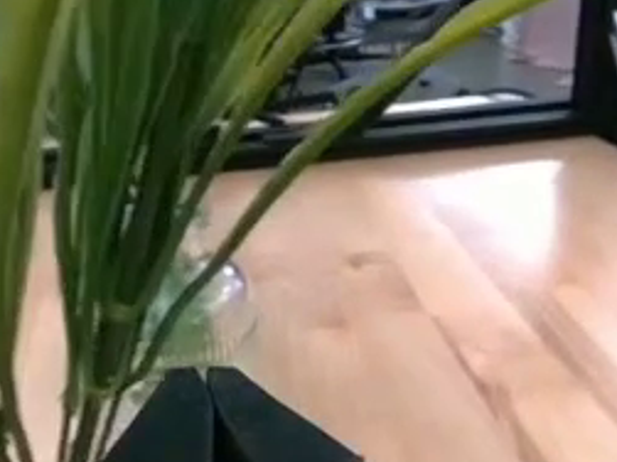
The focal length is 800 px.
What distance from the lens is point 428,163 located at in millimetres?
688

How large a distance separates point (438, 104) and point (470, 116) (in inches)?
1.73

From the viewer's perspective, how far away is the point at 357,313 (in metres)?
0.461

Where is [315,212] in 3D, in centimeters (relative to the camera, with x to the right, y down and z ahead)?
(0.2, -1.3, 59.4)

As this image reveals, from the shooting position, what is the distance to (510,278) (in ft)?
1.626

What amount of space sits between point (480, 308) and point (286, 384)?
12.8cm

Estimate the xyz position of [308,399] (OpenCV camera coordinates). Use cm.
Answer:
(-0.1, 8.1, 38.7)

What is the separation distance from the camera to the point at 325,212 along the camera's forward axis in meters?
0.593

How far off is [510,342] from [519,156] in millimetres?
291

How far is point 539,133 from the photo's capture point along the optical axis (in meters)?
0.750

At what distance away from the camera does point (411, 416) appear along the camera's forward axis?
37.6 centimetres

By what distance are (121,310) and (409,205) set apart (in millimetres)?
480

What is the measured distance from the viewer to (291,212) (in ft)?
1.953

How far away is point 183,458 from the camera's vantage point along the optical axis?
0.247 ft

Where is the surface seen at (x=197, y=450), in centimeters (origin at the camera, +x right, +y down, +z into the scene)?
(-1.1, 2.2, 7.8)

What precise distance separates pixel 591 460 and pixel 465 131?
428 mm

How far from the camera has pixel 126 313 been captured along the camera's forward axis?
0.136 metres

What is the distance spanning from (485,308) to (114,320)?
1.165 ft
